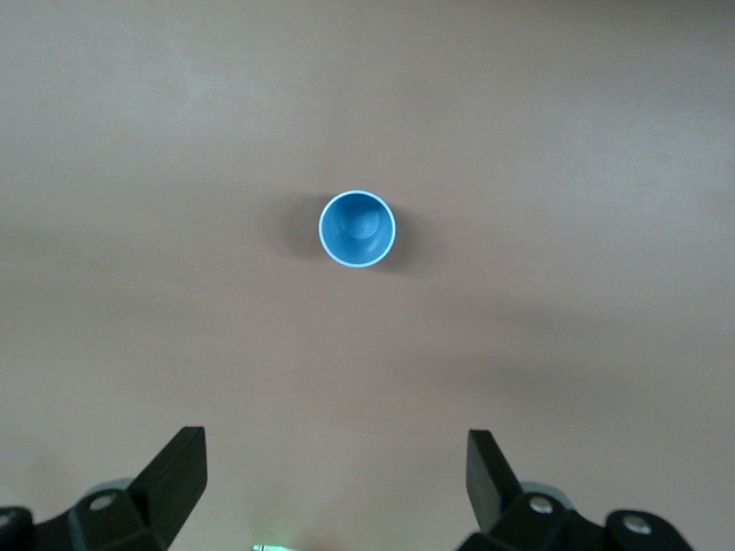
Along the viewing direction, how far away is point column 657, row 309? Roughly is fine. Write numbers in words.
Answer: Twenty-three inches.
What's the distance to point column 628, row 392 from the camera position? Roughly is fine. Write numbers in words.
Answer: Twenty-four inches.
What's the z-distance of point column 177, row 312 from the camera? Roughly is fine. Write numbers in words.
Answer: Twenty-three inches.
